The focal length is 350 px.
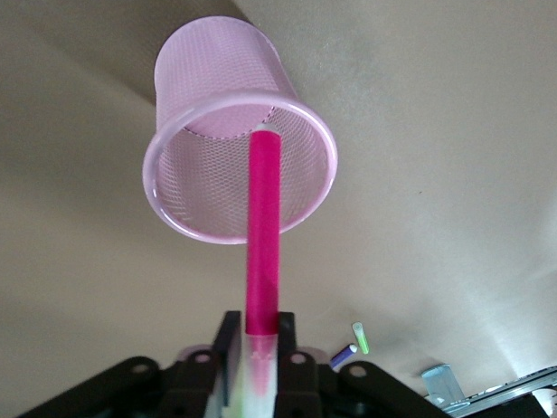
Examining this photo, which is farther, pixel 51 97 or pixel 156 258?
pixel 156 258

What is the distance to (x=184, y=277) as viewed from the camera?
37.1 centimetres

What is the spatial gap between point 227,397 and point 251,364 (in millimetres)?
22

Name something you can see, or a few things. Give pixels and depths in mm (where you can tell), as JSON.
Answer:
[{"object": "pink cup", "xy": [215, 111]}, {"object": "pink marker", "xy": [263, 239], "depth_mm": 153}]

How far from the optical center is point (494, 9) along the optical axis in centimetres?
23.0

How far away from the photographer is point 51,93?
0.677 feet

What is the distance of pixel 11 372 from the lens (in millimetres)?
433

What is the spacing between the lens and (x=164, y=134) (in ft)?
0.45

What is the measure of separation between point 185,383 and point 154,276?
275 millimetres

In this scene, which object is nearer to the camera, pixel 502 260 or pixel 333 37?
pixel 333 37

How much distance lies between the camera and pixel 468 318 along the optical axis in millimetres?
684

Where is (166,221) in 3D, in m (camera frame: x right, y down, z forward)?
(-0.054, 0.006, 0.171)

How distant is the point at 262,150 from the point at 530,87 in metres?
0.26

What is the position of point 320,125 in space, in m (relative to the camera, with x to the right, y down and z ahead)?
(0.018, -0.035, 0.148)

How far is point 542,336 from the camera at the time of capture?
93.7 cm

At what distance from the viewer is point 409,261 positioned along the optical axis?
457 millimetres

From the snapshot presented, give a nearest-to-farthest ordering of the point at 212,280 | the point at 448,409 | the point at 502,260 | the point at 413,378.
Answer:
the point at 212,280 → the point at 502,260 → the point at 448,409 → the point at 413,378

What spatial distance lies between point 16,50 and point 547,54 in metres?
0.35
